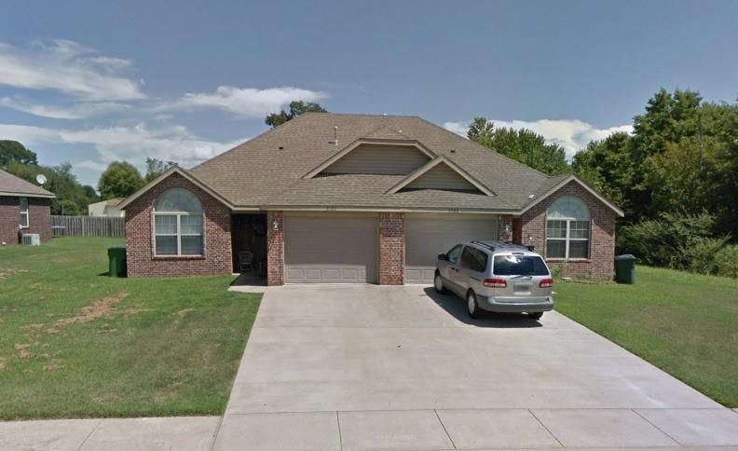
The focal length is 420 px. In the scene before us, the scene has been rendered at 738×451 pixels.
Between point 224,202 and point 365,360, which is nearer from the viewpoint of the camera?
point 365,360

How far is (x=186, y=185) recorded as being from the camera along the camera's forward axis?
48.5 feet

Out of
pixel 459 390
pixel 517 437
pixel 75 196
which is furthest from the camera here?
pixel 75 196

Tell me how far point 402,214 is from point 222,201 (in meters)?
6.28

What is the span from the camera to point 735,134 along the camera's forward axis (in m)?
25.0

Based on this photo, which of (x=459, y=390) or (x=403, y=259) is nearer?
(x=459, y=390)

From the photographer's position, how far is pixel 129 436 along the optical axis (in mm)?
4609

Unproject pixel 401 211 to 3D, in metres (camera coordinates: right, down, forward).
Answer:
(1.06, -0.45, 13.84)

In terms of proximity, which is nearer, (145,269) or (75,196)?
(145,269)

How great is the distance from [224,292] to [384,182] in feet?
21.4

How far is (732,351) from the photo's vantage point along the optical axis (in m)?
7.94

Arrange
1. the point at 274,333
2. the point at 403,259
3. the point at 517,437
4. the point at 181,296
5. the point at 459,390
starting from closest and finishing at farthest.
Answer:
the point at 517,437 → the point at 459,390 → the point at 274,333 → the point at 181,296 → the point at 403,259

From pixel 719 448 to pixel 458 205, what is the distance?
32.7ft

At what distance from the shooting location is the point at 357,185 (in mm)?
14641

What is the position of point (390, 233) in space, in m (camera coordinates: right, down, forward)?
(0.73, 0.26, 13.98)

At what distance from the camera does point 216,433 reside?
4.75 metres

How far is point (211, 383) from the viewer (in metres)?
6.03

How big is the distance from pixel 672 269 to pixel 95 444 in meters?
23.9

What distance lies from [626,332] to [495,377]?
4.38m

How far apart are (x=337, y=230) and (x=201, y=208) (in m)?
4.98

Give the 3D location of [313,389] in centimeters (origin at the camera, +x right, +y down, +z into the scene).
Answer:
(-80, 235, 603)

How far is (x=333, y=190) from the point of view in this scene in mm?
14289

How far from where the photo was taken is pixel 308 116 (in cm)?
2088
